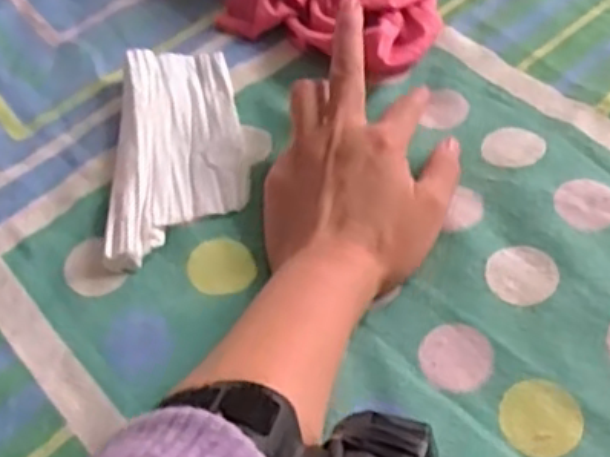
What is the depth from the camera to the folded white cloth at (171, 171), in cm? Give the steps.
Edges: (162, 52), (137, 269)
Physical size across the view ≈ 12.4 cm
Apparent size = √((162 - 137)² + (269 - 52)²) = 218 px
Focal length ≈ 870 px
Depth = focal length × physical size / apparent size = 870 × 12.4 / 218 = 49.5 cm
